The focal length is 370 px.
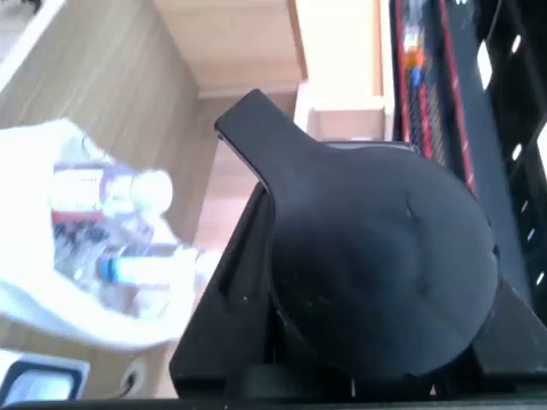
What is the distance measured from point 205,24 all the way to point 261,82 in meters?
0.152

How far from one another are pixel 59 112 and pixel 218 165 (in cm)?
34.2

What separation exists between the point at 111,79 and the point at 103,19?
8.0 cm

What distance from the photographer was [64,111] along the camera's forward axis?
18.76 inches

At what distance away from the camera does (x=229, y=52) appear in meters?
0.722

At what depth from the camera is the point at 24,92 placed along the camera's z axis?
1.402 feet

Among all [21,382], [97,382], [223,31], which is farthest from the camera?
[223,31]

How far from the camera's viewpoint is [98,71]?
530 mm

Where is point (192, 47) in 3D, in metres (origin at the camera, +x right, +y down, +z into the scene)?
(-0.153, -0.301, 0.723)

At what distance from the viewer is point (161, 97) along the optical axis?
672 millimetres

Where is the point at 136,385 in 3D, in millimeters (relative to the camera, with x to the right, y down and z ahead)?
(-206, 274, 582)

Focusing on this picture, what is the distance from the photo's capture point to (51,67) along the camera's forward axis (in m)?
0.460

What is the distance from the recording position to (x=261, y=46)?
2.293 feet

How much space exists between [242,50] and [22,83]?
39.3cm

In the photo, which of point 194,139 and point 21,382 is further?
point 194,139

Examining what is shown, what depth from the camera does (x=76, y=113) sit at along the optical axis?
49.3 cm

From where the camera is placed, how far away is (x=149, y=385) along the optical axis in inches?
22.99

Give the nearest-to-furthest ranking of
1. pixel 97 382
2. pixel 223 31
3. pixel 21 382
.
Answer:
pixel 21 382, pixel 97 382, pixel 223 31

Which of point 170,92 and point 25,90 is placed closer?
point 25,90

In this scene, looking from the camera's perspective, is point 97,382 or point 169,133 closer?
point 97,382

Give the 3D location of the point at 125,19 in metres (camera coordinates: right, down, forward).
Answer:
(-0.223, -0.282, 0.584)

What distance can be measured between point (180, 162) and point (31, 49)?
322mm
